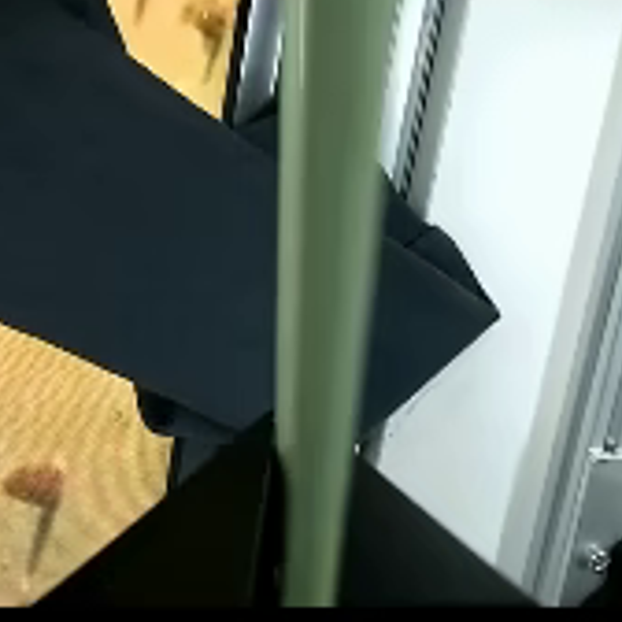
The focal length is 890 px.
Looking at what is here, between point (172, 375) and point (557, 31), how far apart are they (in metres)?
0.174

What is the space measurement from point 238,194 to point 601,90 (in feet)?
0.455

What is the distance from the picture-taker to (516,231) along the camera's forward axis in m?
0.320

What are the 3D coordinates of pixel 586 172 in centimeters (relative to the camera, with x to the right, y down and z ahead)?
(9.8, -5.0, 32.3)

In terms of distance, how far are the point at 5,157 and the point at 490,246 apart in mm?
167

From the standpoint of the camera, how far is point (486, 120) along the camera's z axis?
0.306 meters

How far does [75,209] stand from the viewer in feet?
0.848

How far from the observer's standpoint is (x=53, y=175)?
255 mm

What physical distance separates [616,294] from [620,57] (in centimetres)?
8.5

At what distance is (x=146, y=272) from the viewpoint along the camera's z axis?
269mm

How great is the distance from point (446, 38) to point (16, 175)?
145mm

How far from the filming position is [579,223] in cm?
32.8

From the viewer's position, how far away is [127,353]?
10.75 inches

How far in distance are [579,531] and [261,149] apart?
19.4cm

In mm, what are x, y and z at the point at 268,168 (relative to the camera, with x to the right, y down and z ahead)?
(-13, -44, 272)

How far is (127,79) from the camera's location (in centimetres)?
25.5

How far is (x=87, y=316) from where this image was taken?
0.267 meters

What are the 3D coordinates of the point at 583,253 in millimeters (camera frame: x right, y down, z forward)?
(99, -21, 331)
